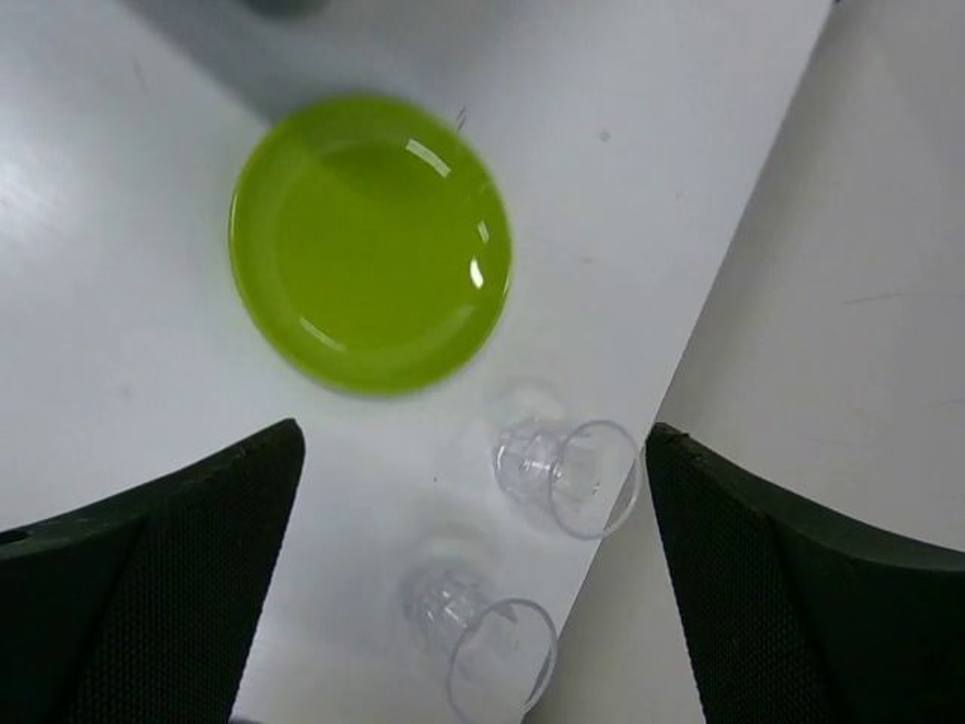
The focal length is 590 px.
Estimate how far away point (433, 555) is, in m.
0.333
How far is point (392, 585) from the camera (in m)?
0.323
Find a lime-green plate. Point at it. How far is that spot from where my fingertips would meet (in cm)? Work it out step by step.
Where the fingertips would meet: pixel (472, 433), depth ≈ 14.9 cm
Lime-green plate: pixel (370, 242), depth ≈ 29.7 cm
Forward = object depth − fingertip depth = 29.7 − 14.9 = 14.8 cm
Right of the fingertips ≈ -5.7 cm
Down from the fingertips ≈ -7.7 cm
Distance = √(forward² + right² + down²) = √(14.8² + (-5.7)² + (-7.7)²) = 17.6 cm
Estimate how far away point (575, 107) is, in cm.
35.8
